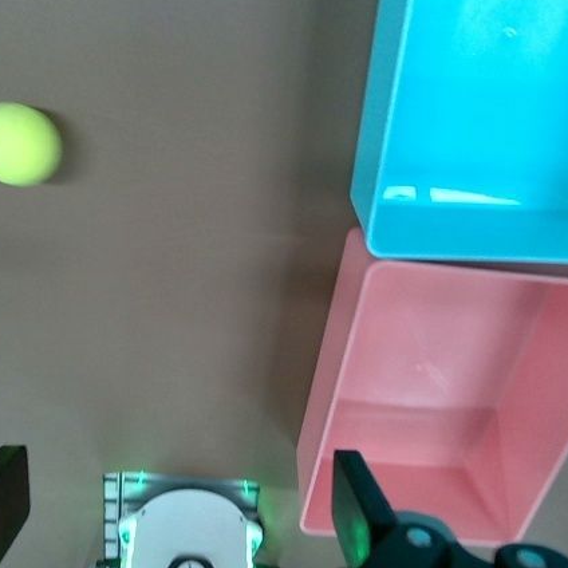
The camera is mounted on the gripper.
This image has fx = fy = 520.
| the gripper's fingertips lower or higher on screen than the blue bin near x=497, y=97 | lower |
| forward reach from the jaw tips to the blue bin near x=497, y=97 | 0.287 metres |
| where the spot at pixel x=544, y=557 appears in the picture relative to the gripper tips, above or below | below |
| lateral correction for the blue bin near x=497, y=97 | right |
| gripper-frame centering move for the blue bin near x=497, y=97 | right 0.247 metres, up 0.174 metres |
